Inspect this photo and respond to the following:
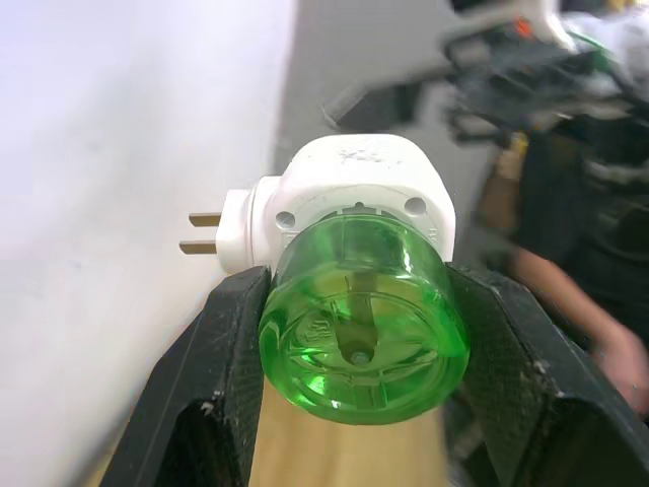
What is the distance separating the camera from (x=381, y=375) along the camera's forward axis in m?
0.088

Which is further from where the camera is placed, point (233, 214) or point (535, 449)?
point (233, 214)

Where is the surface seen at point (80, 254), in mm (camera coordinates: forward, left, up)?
(253, 154, -7)

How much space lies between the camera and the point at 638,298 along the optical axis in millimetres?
828

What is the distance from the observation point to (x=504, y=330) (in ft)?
0.223

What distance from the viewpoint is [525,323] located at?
0.067 m

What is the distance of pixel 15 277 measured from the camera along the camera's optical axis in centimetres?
20.6

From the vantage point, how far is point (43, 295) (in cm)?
22.7

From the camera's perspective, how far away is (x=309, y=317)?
82 millimetres

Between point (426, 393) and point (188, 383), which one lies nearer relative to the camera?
point (188, 383)

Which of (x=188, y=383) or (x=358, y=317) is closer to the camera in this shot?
(x=188, y=383)

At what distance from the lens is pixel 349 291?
0.079 m

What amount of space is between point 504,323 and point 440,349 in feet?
0.055

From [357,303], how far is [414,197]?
0.038 meters

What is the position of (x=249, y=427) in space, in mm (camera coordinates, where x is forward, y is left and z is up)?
(70, 13, -33)

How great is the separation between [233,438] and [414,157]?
0.082 m
